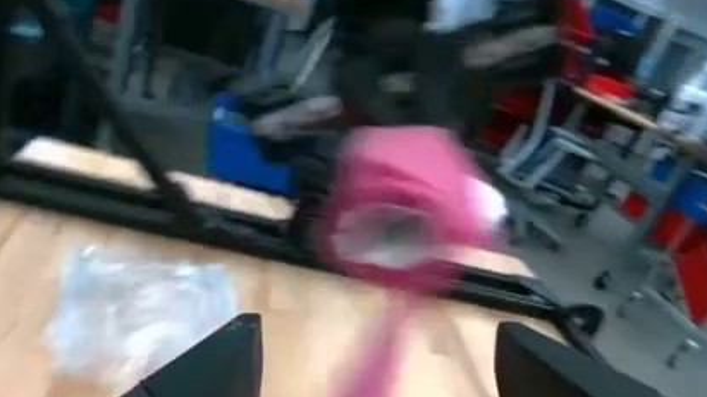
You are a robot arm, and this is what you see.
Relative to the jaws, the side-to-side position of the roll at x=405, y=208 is 13 millimeters right.
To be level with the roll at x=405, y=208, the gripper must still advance 70 millimeters.
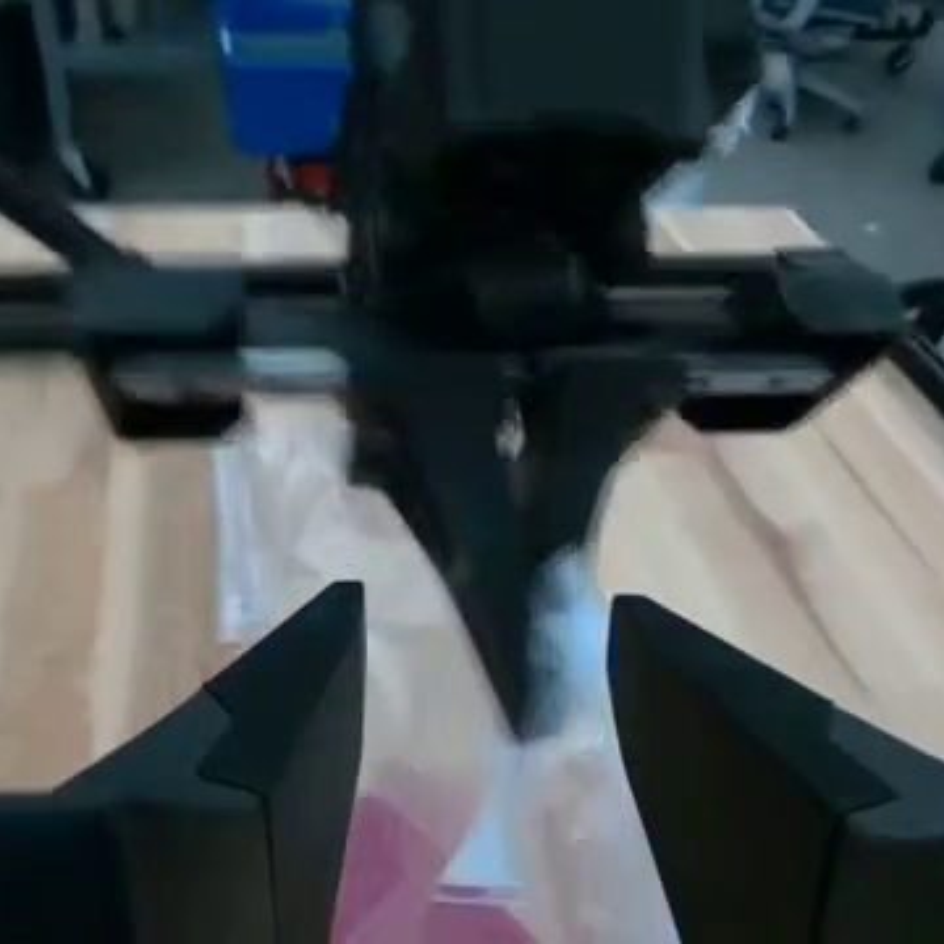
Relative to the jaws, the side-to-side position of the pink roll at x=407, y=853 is 13 millimeters left.
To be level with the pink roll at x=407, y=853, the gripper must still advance 165 millimeters.
